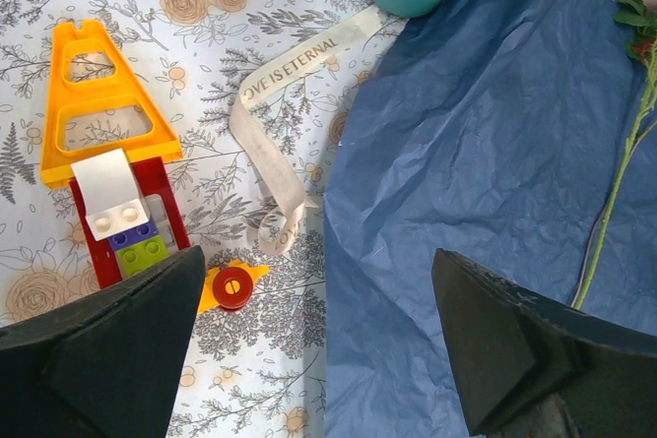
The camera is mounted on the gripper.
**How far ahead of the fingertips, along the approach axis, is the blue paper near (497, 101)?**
Approximately 25.5cm.

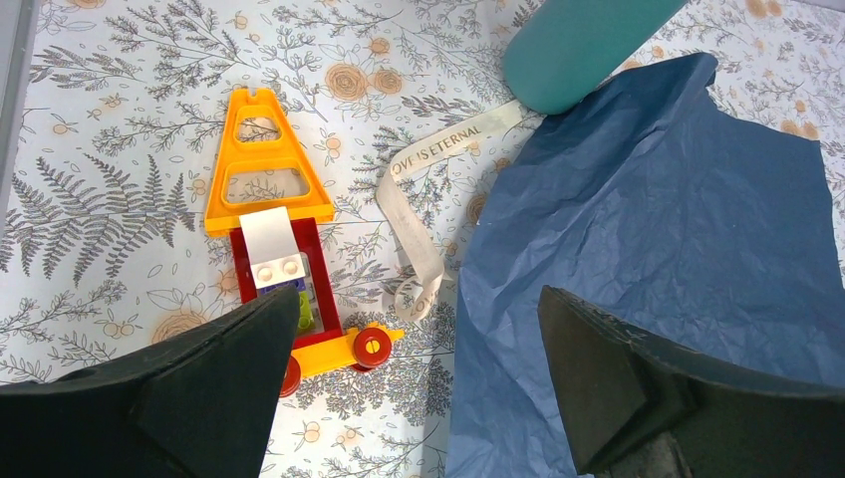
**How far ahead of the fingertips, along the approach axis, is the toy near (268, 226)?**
Approximately 11.6cm.

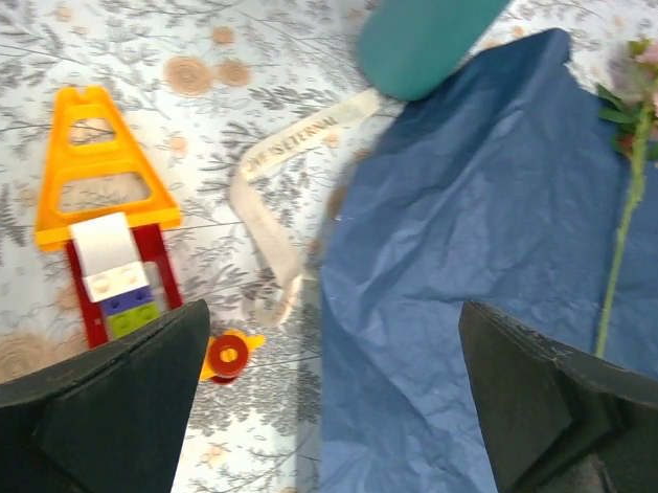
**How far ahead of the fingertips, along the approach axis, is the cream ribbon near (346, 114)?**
Approximately 30.6cm.

